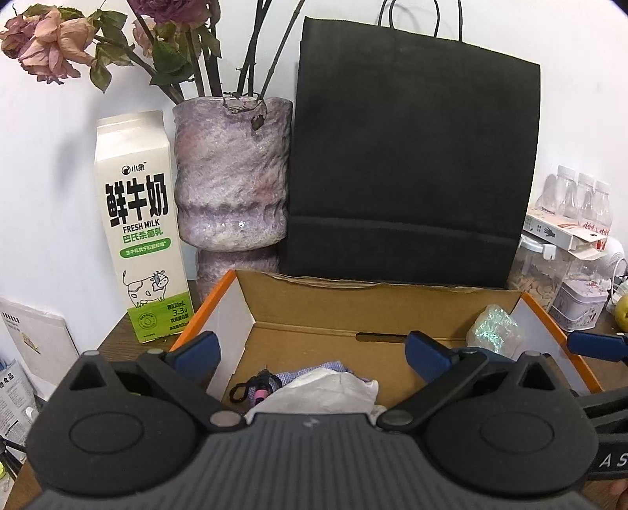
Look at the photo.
The point at 274,32 is at a depth of 0.285 metres.
The camera sees the point at 116,373 at a depth of 0.075 metres.
The distance from the point at 227,59 to the point at 116,373 is 0.377 metres.
The distance from the point at 374,265 to the point at 234,483 is 0.264 metres.
In this image, the depth of the point at 218,266 is roughly 0.298 metres.
Going straight from the point at 380,135 to the point at 274,32 covers 0.210 metres.
Between the point at 380,135 and the point at 234,483, the one closer to the camera is the point at 234,483.
